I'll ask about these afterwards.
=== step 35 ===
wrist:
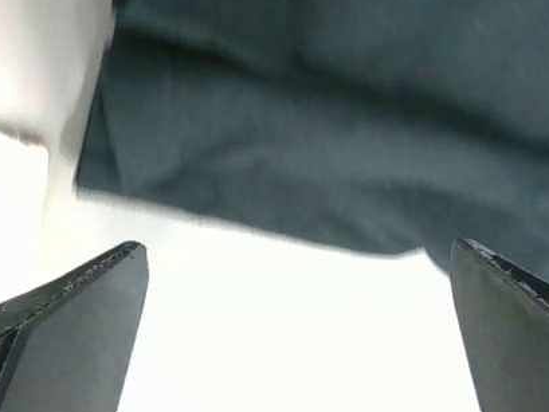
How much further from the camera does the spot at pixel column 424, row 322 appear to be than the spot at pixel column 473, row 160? Approximately 90 millimeters
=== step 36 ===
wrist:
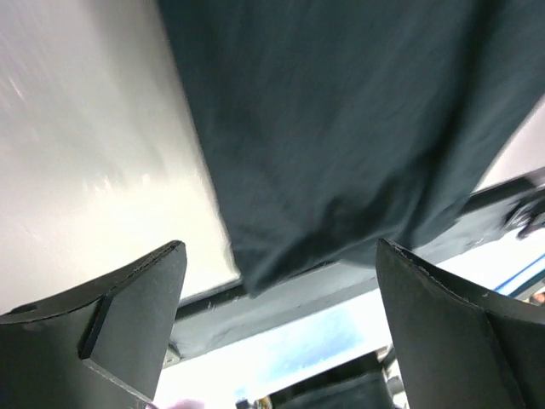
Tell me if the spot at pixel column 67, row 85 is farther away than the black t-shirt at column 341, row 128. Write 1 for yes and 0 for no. 0
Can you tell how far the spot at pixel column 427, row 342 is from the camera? Approximately 95 millimeters
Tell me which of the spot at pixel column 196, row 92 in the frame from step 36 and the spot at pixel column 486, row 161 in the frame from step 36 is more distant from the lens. The spot at pixel column 486, row 161 in the frame from step 36
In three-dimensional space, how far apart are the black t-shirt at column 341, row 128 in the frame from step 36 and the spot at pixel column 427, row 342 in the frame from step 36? Approximately 119 millimeters
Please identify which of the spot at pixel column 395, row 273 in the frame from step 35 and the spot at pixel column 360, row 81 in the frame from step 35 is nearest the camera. The spot at pixel column 360, row 81 in the frame from step 35
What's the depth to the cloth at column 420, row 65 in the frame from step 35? Approximately 187 millimeters
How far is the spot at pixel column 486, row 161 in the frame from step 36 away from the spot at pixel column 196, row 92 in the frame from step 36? Approximately 226 millimeters
